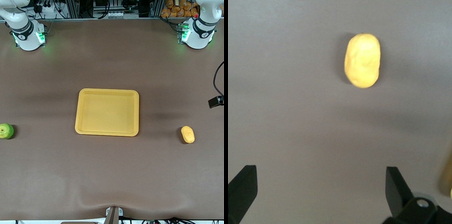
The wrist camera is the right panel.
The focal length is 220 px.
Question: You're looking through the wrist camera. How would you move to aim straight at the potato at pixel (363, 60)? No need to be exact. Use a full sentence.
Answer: Pointing the fingers straight at the potato at pixel (363, 60) calls for a shift of 55 mm right and 104 mm up.

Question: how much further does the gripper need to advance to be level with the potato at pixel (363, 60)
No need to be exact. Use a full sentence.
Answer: In the pointing direction, the distance still to close between the jaws and the potato at pixel (363, 60) is 198 mm.

